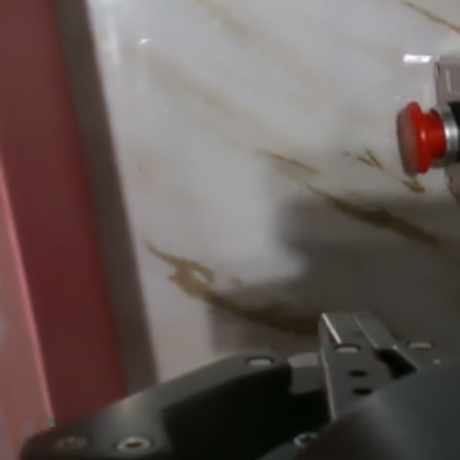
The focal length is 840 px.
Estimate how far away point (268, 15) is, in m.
0.435
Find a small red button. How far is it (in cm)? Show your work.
Pixel: (418, 125)
Edge pixels: (416, 102), (426, 171)
Apparent size = √((426 − 416)² + (171 − 102)²) = 70 px
True size ≈ 3.4 cm
Distance = focal length × true size ÷ apparent size = 840 × 3.4 ÷ 70 = 40.8 cm
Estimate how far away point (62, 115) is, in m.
0.424
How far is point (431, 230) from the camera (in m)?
0.450
